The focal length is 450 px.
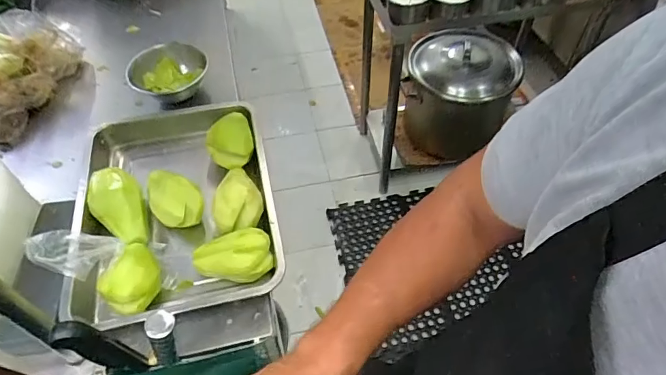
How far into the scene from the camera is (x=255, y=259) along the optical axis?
0.609 metres

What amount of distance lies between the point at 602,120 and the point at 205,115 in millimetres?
668

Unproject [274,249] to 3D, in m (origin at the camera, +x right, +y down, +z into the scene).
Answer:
(-0.083, 0.088, 0.636)

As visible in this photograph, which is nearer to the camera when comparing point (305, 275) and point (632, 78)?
point (632, 78)

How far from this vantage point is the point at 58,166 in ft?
2.632

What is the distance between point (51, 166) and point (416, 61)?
1238 mm

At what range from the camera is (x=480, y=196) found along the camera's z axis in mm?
430

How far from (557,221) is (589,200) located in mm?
32

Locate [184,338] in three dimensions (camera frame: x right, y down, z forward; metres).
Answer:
(-0.200, 0.203, 0.607)

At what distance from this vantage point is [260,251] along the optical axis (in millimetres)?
611

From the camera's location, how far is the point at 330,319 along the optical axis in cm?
44.0

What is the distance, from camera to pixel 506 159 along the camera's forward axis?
353mm

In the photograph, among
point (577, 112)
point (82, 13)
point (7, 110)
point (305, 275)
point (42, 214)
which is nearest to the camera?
point (577, 112)

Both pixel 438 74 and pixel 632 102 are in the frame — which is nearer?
pixel 632 102

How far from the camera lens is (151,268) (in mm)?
616

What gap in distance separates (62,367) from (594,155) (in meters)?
0.634

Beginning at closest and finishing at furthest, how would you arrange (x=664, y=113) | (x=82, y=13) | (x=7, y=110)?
(x=664, y=113) → (x=7, y=110) → (x=82, y=13)

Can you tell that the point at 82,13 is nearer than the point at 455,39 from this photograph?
Yes

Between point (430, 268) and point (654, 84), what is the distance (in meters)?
0.244

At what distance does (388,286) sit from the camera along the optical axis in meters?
0.432

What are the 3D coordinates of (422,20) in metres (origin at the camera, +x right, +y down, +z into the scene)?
(0.245, -0.456, 1.237)

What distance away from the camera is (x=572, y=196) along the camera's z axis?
0.280m

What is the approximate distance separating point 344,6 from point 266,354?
2193 mm
